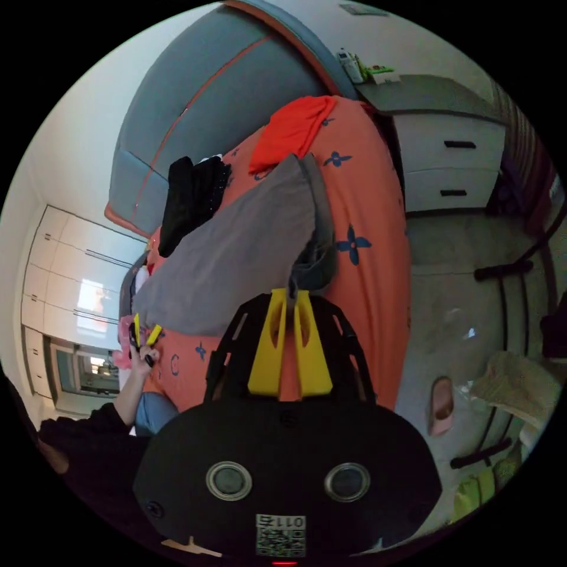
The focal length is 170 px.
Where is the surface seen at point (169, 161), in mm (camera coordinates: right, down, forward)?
(-671, -738, 648)

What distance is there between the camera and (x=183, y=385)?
405 mm

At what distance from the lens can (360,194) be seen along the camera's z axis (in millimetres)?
220

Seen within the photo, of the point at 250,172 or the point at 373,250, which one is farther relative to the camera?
the point at 250,172

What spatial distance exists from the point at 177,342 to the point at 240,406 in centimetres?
54.6

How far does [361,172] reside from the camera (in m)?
0.226

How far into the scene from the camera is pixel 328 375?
0.063 m

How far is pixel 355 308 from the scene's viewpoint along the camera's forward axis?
0.189 metres

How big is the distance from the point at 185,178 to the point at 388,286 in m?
0.643

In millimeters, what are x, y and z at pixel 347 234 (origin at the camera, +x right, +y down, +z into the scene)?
(89, -76, 214)

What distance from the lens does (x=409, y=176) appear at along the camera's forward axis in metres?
0.465

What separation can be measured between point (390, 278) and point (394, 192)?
0.555 ft

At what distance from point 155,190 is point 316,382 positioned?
146.2 cm

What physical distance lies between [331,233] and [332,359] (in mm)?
194

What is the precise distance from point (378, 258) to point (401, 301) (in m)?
0.063

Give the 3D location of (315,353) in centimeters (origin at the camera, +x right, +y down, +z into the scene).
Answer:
(1.4, 3.0, 7.2)

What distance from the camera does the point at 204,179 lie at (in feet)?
1.477

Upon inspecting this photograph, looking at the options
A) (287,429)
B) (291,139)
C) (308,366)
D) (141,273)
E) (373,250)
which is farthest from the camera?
(141,273)

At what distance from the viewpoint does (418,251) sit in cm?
68.9

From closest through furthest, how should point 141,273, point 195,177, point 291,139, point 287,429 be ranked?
point 287,429 → point 291,139 → point 195,177 → point 141,273

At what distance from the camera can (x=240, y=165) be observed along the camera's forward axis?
489mm

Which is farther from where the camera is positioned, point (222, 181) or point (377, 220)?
point (222, 181)
